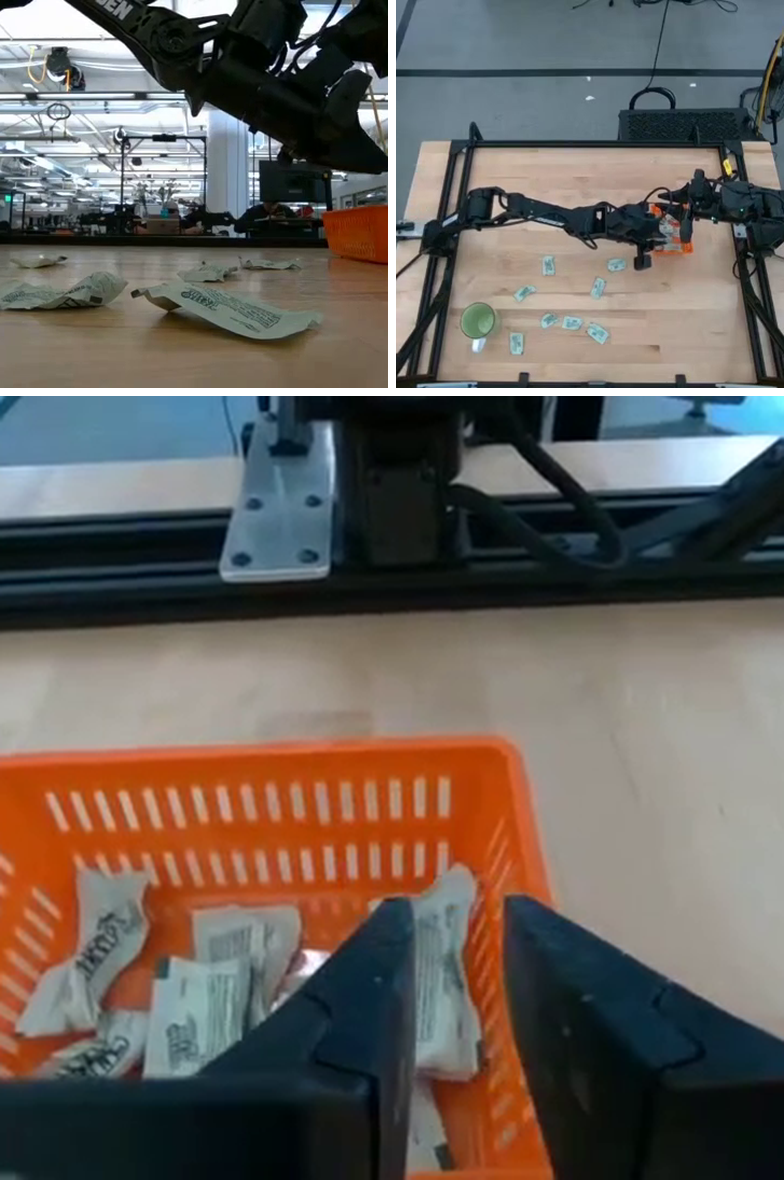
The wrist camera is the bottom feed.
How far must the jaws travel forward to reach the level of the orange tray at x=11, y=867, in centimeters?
Something like 8.2 cm.
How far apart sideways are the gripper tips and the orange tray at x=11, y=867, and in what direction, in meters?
Maybe 0.116 m left.
